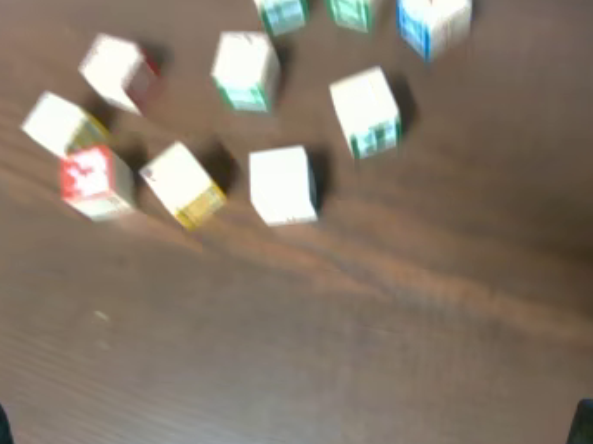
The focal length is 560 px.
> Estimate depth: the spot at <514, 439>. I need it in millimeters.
263 mm
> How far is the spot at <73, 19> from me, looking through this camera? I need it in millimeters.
403 mm
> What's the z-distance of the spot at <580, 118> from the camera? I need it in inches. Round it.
12 in
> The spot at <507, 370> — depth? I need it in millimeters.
273 mm
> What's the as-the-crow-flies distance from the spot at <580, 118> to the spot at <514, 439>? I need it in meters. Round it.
0.17 m
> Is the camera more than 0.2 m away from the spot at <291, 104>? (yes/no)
Yes
